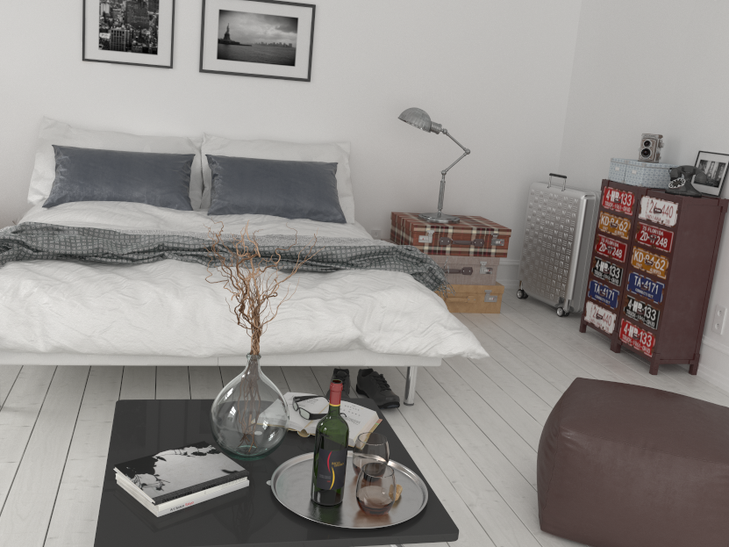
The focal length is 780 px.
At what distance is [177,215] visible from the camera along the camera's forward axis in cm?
428

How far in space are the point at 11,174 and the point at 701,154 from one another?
4046 mm

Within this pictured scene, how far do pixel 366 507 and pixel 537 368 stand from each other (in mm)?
2382

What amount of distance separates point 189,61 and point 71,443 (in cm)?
292

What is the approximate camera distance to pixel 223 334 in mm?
2933

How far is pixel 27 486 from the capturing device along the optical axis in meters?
2.42

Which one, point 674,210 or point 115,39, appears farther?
point 115,39

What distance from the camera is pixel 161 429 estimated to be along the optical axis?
2.19 metres

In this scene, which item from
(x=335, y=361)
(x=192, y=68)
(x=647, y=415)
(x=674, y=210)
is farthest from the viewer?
(x=192, y=68)

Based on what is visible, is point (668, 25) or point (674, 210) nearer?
point (674, 210)

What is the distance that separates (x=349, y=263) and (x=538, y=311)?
2.12 m

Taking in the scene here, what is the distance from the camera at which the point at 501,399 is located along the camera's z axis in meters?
3.55

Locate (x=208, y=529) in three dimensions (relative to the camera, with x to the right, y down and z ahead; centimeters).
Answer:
(-35, 57, 172)

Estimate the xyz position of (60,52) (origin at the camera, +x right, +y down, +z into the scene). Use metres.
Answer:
(-1.86, -1.36, 4.71)

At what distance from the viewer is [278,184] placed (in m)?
4.59

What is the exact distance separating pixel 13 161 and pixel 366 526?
12.9 feet

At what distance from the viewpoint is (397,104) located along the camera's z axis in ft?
17.4

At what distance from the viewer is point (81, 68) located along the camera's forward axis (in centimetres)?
475

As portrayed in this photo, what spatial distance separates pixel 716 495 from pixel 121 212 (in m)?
3.17

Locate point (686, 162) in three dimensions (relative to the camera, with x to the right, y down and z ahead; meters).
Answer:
(1.77, -0.61, 4.32)

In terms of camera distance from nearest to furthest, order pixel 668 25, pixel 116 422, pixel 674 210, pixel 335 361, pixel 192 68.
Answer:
pixel 116 422 < pixel 335 361 < pixel 674 210 < pixel 668 25 < pixel 192 68

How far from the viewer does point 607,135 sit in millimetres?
5085
